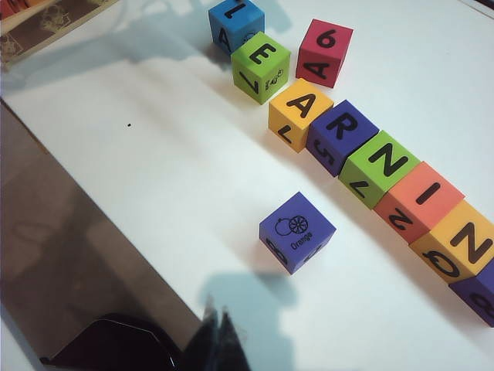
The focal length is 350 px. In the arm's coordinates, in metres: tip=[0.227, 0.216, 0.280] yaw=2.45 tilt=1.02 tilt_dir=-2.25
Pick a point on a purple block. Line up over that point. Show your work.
Purple block: at (296, 231)
Spot straight below the gripper: (248, 351)
Offset right in the image ≈ 0.043 m
Offset up in the image ≈ 0.098 m
Image right, in the arm's axes = (cos(yaw), sin(yaw)) = (cos(2.45), sin(2.45)) = (-0.770, 0.638)
Image up, in the arm's axes = (-sin(yaw), cos(yaw)) = (-0.638, -0.770)
Move = offset right × image right + offset up × image up = 0.043 × (-0.770, 0.638) + 0.098 × (-0.638, -0.770) = (-0.096, -0.048) m
New position = tip + move = (0.227, 0.216) + (-0.096, -0.048) = (0.131, 0.168) m
Length of the move = √((-0.096)² + (-0.048)²) = 0.107 m
Already lined up (within 0.02 m)? 0.107 ≥ 0.02, so no
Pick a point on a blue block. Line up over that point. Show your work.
Blue block: at (235, 19)
Spot straight below the gripper: (248, 351)
Offset right in the image ≈ -0.022 m
Offset up in the image ≈ 0.365 m
Image right, in the arm's axes = (cos(yaw), sin(yaw)) = (cos(2.45), sin(2.45)) = (-0.770, 0.638)
Image up, in the arm's axes = (-sin(yaw), cos(yaw)) = (-0.638, -0.770)
Move = offset right × image right + offset up × image up = -0.022 × (-0.770, 0.638) + 0.365 × (-0.638, -0.770) = (-0.216, -0.295) m
New position = tip + move = (0.227, 0.216) + (-0.216, -0.295) = (0.011, -0.079) m
Length of the move = √((-0.216)² + (-0.295)²) = 0.366 m
Already lined up (within 0.02 m)? 0.366 ≥ 0.02, so no
